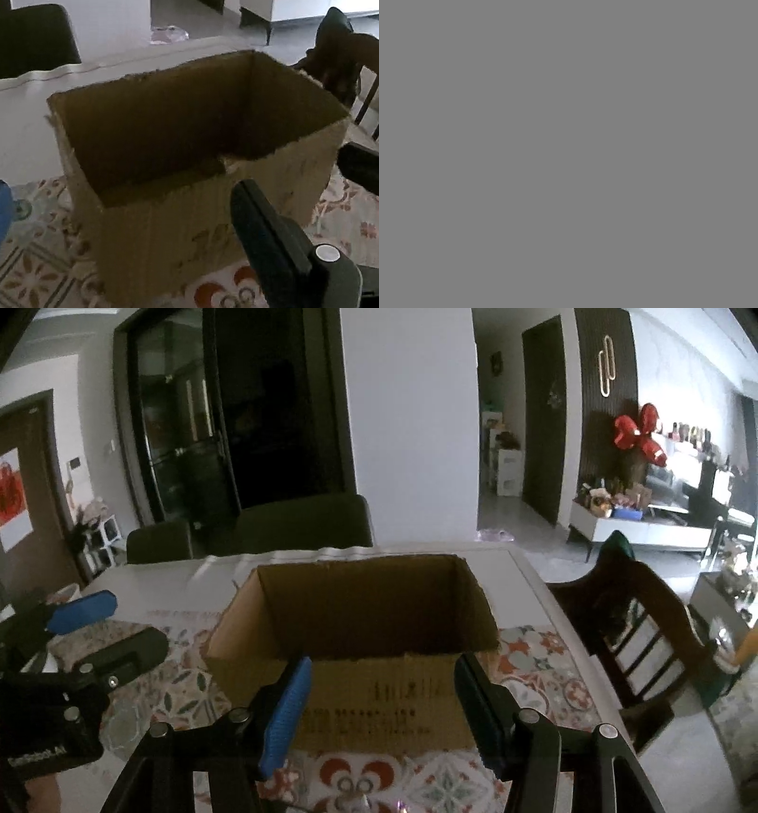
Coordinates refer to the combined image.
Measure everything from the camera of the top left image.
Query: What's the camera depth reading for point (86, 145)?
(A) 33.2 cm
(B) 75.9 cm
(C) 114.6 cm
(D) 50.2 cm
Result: (A)
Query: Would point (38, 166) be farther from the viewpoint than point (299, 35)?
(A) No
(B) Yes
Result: (A)
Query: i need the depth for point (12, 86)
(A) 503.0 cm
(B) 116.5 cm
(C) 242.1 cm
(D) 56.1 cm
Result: (D)
